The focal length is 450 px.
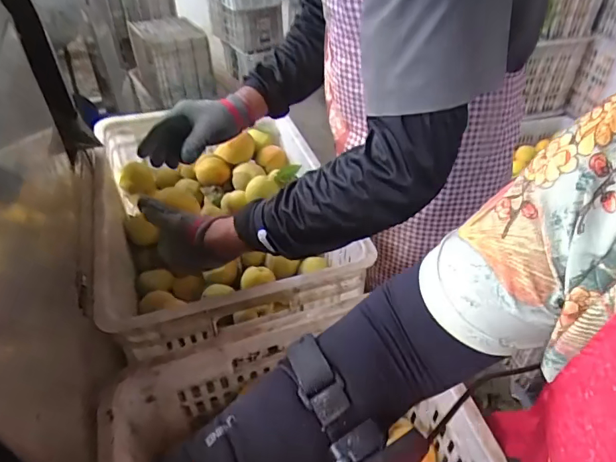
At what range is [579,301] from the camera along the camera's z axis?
0.755ft

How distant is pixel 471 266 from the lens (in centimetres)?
26.5

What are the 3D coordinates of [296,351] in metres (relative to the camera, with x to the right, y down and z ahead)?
(-0.008, 0.081, 0.305)

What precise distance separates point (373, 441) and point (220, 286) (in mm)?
506

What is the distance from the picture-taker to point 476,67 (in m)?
0.44

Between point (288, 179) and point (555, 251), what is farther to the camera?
point (288, 179)

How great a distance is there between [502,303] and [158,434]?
453 mm

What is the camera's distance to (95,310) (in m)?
0.52

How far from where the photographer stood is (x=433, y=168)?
0.42 meters

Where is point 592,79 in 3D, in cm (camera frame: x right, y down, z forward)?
(108.0, -57.4, 165.4)

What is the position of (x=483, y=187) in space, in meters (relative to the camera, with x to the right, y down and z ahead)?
(0.249, -0.062, 0.629)

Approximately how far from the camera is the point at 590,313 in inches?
8.86

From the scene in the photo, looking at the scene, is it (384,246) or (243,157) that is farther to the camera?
(243,157)

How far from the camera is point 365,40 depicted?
1.477ft

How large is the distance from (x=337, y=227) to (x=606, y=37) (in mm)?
1705

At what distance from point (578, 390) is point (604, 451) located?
3.1cm

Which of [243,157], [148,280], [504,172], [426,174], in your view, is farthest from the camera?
[243,157]

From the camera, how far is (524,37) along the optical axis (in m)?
0.48

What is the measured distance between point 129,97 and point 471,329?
2173mm

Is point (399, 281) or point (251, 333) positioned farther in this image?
point (251, 333)

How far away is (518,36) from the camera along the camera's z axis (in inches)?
18.47

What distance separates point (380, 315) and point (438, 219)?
14.80 inches

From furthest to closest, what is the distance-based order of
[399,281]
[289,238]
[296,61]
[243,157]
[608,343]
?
[243,157] > [296,61] > [289,238] > [399,281] > [608,343]
